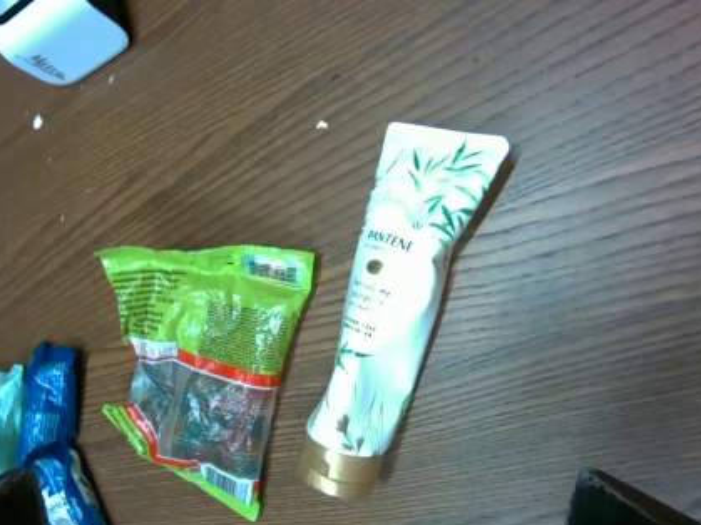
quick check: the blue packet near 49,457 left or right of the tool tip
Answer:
left
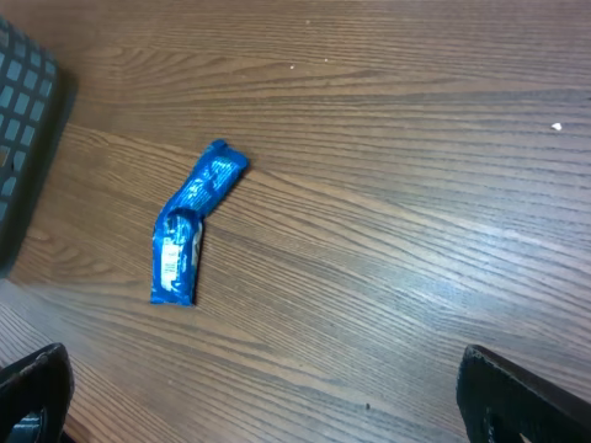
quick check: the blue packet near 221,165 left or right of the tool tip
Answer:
left
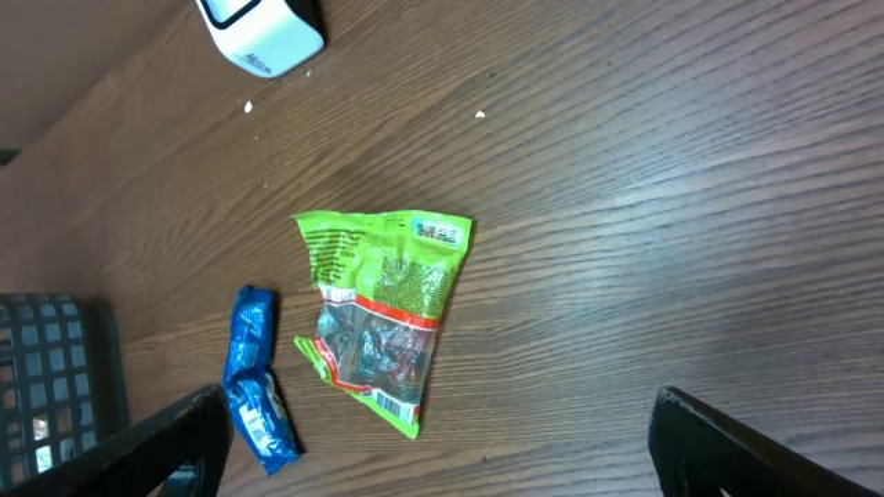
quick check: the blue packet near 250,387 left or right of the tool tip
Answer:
left
